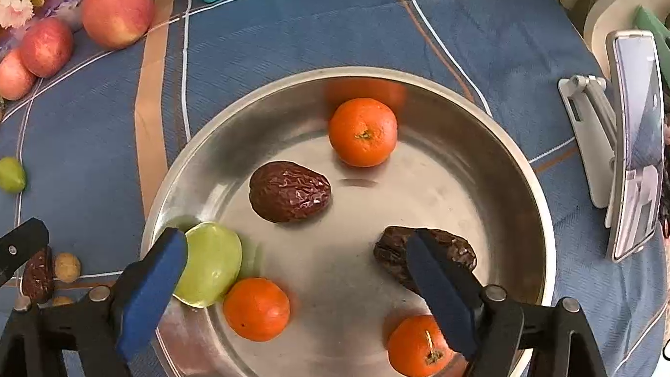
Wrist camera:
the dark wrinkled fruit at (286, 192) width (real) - 4.4 cm
